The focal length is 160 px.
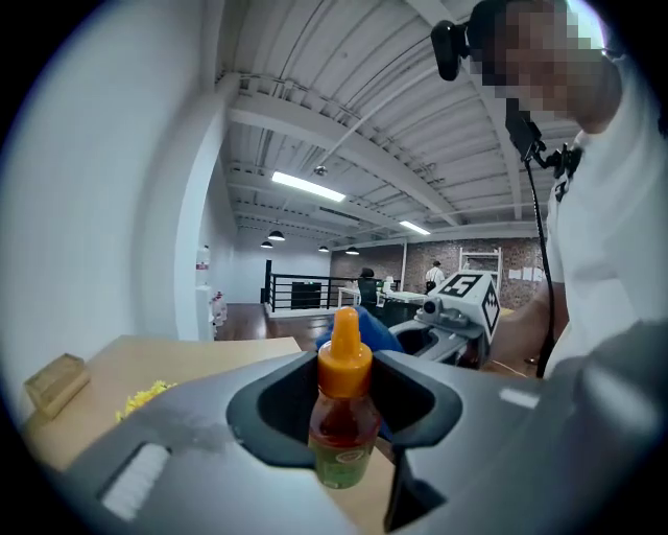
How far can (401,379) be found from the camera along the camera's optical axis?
0.209 feet

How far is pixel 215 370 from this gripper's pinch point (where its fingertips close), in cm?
65.9

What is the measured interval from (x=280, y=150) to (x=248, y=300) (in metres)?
4.11

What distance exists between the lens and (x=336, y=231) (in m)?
5.00

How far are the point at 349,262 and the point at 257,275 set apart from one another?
3.01m

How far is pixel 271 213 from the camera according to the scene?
4.33 metres

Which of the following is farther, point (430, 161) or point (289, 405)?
point (430, 161)

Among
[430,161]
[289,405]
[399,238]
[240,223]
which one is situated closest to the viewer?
[289,405]

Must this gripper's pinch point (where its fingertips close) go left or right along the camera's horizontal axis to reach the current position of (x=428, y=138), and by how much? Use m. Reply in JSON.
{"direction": "right", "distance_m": 1.178}

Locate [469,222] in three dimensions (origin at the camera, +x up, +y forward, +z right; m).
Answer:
(1.320, 3.522, 3.659)

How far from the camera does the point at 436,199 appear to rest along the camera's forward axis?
2676 millimetres

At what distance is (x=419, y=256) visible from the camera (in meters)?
4.64

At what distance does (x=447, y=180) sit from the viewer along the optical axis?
7.448 feet

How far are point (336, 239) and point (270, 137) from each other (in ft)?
12.35

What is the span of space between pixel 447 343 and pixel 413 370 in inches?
3.86

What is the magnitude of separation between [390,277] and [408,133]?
308.2 centimetres

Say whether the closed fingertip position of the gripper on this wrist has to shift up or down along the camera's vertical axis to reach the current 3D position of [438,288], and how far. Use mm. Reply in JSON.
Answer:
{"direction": "up", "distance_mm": 28}

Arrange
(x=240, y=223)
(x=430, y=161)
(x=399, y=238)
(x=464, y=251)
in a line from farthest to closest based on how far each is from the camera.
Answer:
(x=399, y=238) → (x=240, y=223) → (x=464, y=251) → (x=430, y=161)

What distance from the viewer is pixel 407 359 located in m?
0.08

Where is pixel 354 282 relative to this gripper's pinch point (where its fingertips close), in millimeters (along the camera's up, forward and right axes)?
(-236, 3337, 373)

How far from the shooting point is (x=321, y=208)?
385.4cm

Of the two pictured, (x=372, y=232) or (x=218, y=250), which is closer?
(x=218, y=250)

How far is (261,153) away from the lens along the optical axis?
6.989ft

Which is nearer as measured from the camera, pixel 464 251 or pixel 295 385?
pixel 295 385

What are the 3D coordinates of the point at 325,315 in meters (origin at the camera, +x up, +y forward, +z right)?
(-1.118, 3.775, -0.293)

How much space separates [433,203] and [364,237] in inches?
116.77

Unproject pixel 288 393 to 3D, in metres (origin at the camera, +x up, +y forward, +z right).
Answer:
(-0.060, 0.063, -0.023)
